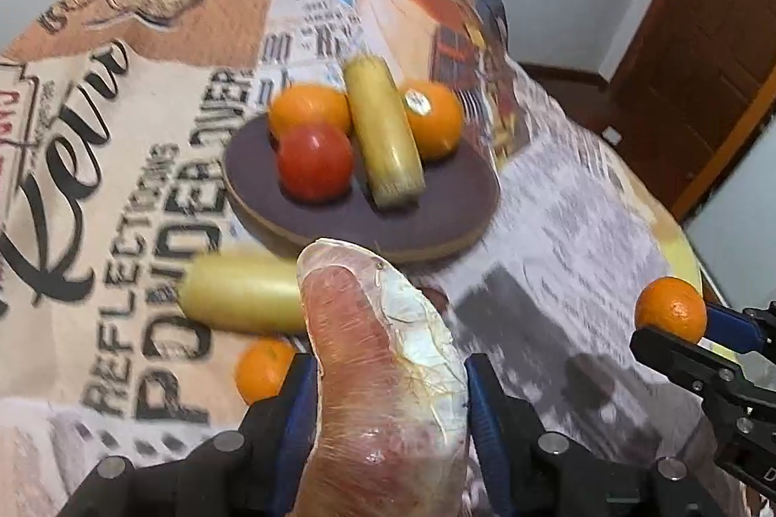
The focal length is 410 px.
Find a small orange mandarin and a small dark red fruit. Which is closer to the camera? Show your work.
Small orange mandarin: pixel (668, 304), depth ≈ 14.8 cm
Small dark red fruit: pixel (313, 154), depth ≈ 23.0 cm
Compare the depths: 14.8 < 23.0
Closer: small orange mandarin
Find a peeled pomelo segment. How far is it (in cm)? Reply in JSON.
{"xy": [383, 478], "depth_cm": 9.2}
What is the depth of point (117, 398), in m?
0.159
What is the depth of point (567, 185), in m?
0.332
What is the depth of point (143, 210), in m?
0.223
